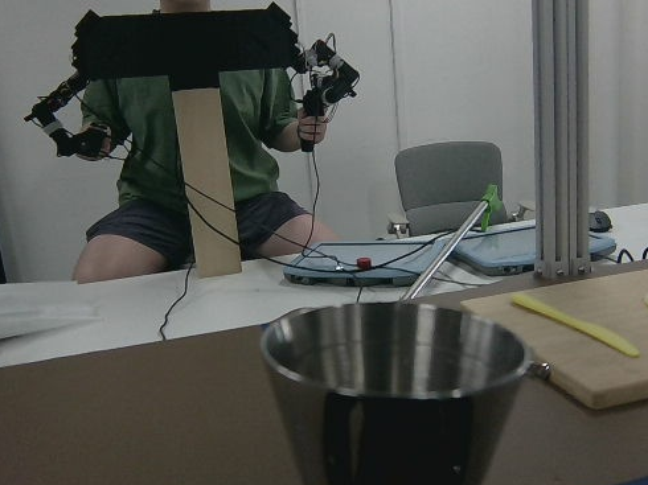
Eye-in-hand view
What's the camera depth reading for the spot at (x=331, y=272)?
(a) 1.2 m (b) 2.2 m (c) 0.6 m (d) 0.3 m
(a)
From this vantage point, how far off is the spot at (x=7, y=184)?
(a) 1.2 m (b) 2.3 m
(b)
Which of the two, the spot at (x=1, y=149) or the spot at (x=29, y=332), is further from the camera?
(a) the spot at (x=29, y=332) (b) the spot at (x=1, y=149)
(b)
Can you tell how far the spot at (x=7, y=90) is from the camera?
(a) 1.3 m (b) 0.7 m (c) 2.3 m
(c)
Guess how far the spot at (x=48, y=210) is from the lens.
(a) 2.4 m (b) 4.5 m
(a)
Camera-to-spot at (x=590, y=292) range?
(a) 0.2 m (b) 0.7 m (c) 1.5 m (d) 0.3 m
(b)
